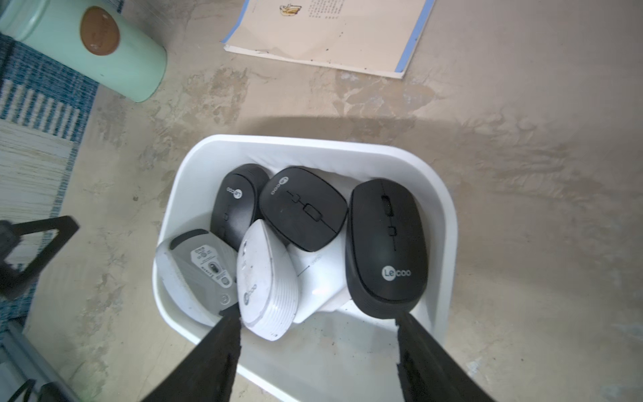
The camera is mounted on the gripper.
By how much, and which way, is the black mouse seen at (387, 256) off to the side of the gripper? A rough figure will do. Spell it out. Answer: right five centimetres
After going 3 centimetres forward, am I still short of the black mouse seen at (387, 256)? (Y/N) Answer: Y
